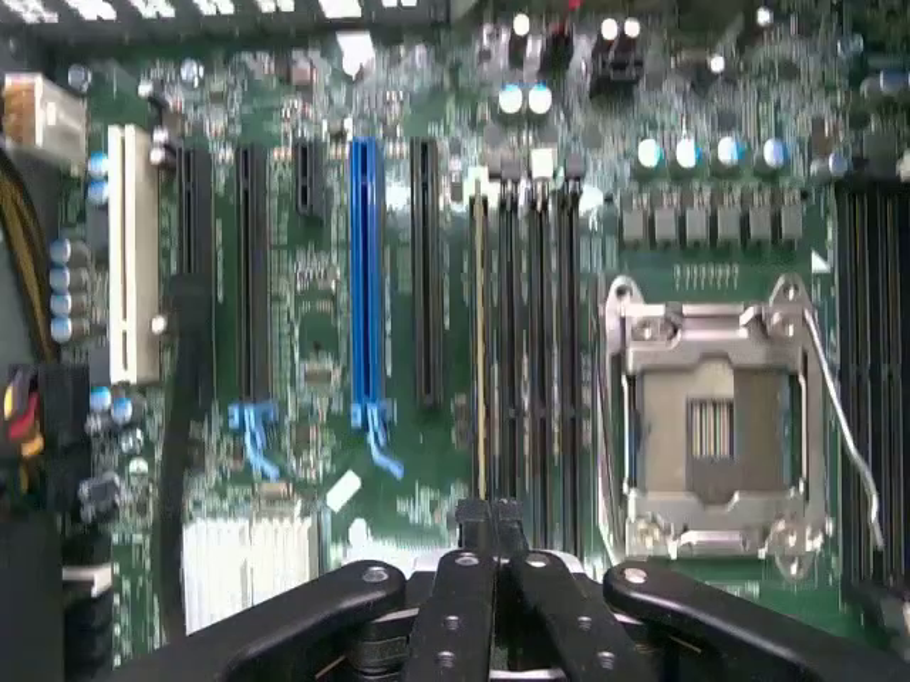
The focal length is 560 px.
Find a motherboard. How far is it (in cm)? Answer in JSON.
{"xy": [384, 276], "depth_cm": 19.7}
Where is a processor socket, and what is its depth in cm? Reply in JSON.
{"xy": [713, 462], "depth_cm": 18.9}
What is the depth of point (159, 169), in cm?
19.7
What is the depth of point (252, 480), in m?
0.200
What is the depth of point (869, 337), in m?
0.187
